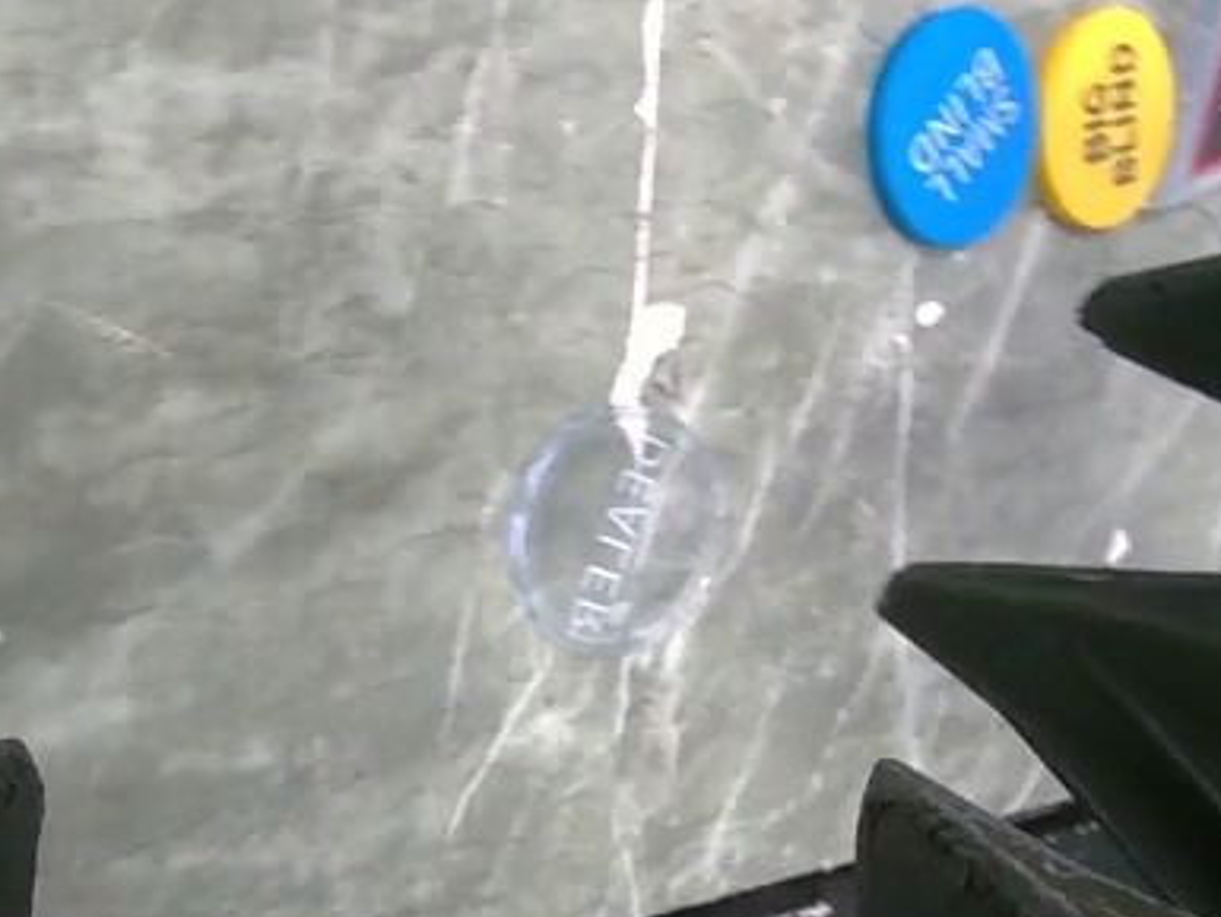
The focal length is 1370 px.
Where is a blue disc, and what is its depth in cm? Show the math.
Position in the image: (949, 96)
Edges: (951, 7), (951, 249)
Span in pixels = 249 - 7 = 242 px
Physical span ≈ 5.0 cm
Depth = focal length · physical span / span in pixels = 1370 · 5.0 / 242 = 28.3 cm
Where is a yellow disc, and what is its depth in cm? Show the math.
Position in the image: (1108, 96)
Edges: (1106, 7), (1106, 226)
Span in pixels = 226 - 7 = 219 px
Physical span ≈ 5.0 cm
Depth = focal length · physical span / span in pixels = 1370 · 5.0 / 219 = 31.3 cm
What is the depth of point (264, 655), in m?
0.241
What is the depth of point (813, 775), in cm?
32.7
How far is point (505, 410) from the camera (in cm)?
25.6
